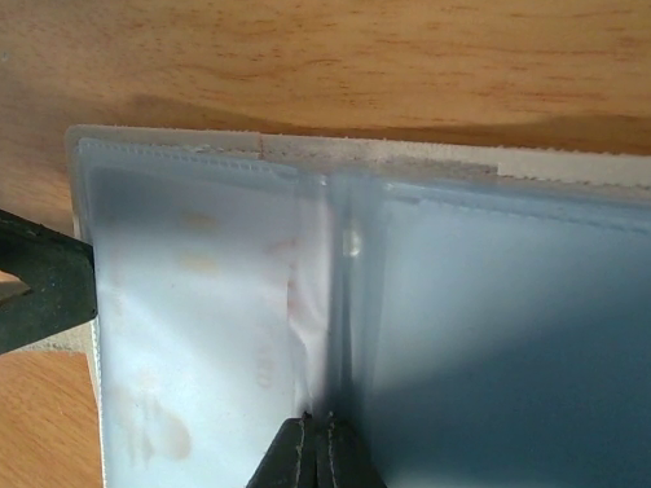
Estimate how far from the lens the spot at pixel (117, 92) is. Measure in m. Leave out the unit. 0.11
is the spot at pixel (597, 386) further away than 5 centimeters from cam yes
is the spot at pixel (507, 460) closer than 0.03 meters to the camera no
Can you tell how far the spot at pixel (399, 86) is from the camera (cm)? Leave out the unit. 8
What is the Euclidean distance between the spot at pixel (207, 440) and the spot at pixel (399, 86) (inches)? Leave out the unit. 3
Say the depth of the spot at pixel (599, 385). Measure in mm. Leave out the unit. 66
